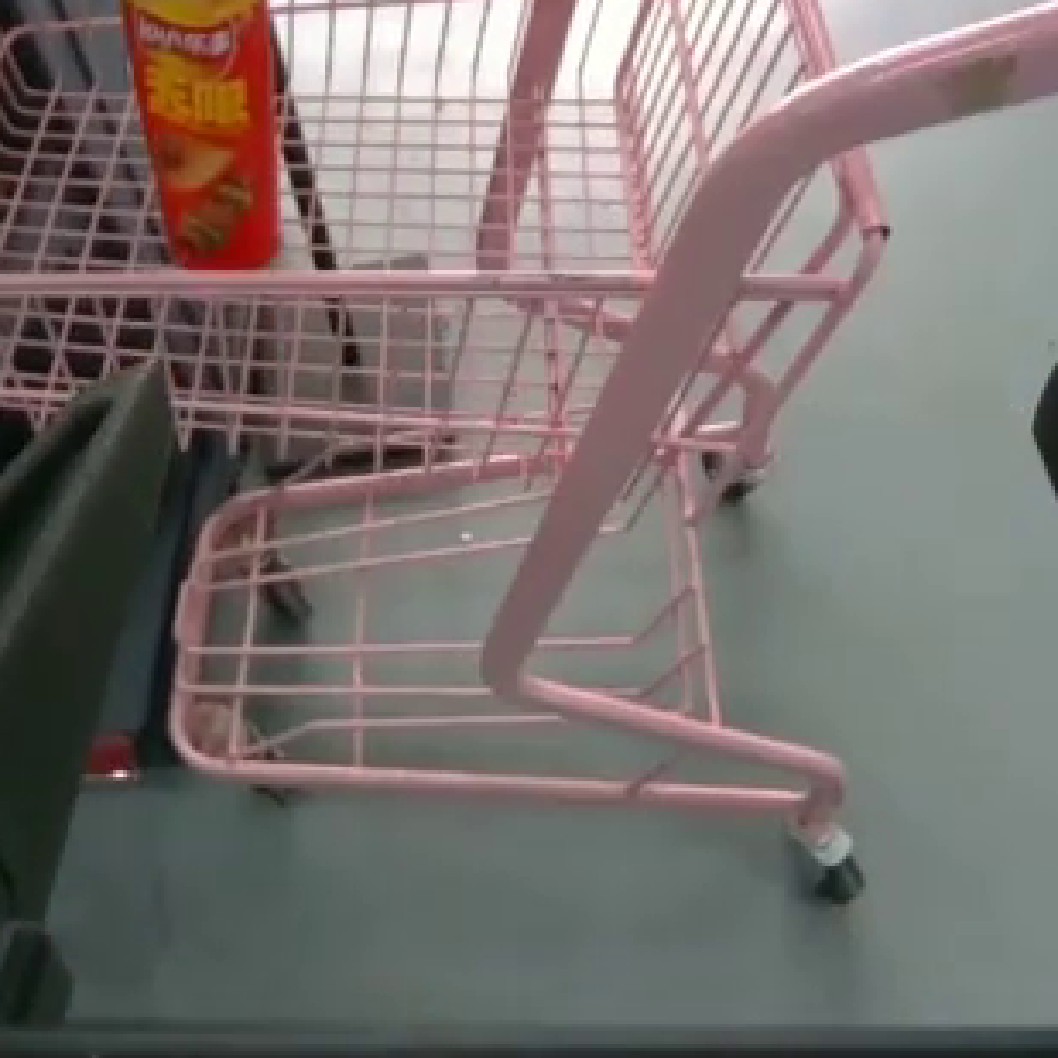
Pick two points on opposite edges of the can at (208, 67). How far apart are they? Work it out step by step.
True span ~ 6.6 cm
Endpoints: (135, 73), (271, 62)
Apparent span = sqrt((271 - 135)**2 + (73 - 62)**2) = 136 px
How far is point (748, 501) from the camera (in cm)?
122.9
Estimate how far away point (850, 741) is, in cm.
107.4
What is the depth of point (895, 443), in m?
1.269
